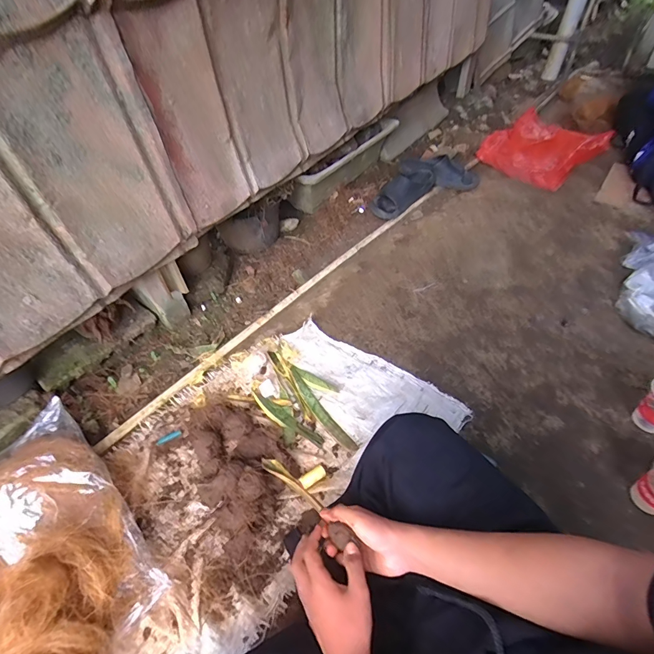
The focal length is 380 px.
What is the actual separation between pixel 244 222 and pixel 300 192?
0.266m

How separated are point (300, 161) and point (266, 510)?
2.737 ft

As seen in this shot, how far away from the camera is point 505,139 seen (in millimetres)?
1609

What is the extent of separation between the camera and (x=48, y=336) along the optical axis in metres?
0.679

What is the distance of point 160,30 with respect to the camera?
2.063ft

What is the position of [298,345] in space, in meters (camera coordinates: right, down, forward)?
(-0.075, 0.048, 0.999)

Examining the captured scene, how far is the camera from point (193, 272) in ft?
3.472

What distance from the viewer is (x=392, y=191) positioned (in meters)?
1.385

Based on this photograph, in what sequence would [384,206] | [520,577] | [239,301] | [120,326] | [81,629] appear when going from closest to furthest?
1. [520,577]
2. [81,629]
3. [120,326]
4. [239,301]
5. [384,206]

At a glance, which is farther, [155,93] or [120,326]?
[120,326]

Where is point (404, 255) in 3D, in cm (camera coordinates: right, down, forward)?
(25.0, -23.2, 123.8)

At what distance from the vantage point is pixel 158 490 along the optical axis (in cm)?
76.1

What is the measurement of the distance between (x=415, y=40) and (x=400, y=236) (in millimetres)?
566

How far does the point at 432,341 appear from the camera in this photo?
0.999m

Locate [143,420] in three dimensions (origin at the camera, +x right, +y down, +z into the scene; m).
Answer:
(-0.413, 0.210, 0.859)

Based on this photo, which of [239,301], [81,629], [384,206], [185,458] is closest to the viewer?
[81,629]

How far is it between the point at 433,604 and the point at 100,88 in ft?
2.840

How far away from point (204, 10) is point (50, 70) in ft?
0.943

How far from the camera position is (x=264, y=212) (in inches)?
43.26

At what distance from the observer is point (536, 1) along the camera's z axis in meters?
1.492

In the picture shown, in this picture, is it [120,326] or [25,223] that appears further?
[120,326]

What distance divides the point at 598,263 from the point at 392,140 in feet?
2.854

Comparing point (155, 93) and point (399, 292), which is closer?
point (155, 93)
